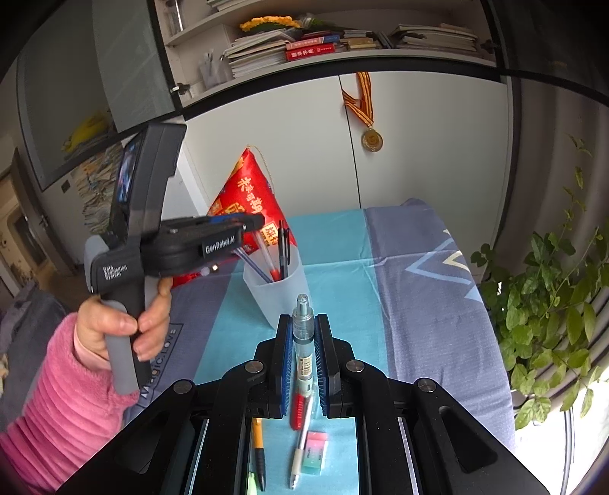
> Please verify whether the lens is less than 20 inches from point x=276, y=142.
no
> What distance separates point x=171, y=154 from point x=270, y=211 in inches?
About 11.3 inches, straight-line.
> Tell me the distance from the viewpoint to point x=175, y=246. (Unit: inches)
4.8 inches or so.
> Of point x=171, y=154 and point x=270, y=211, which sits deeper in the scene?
The more distant is point x=270, y=211.
